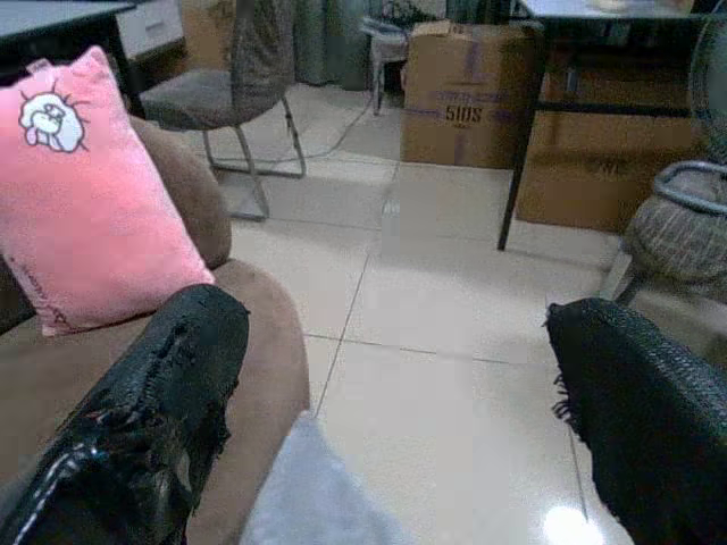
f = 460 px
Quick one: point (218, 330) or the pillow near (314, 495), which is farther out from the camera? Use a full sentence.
Ranking the pillow near (314, 495) and point (218, 330) by depth, the farther comes out as the pillow near (314, 495).

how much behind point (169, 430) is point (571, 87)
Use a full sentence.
The range offset of point (571, 87) beyond point (169, 430) is 119.3 cm.

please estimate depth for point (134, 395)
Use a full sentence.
By my estimate, point (134, 395) is 6.3 cm from the camera.

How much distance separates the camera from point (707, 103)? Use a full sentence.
Measured from the camera, point (707, 103) is 94.5 cm away.

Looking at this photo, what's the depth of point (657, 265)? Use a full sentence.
Point (657, 265) appears at a camera distance of 95.3 cm.

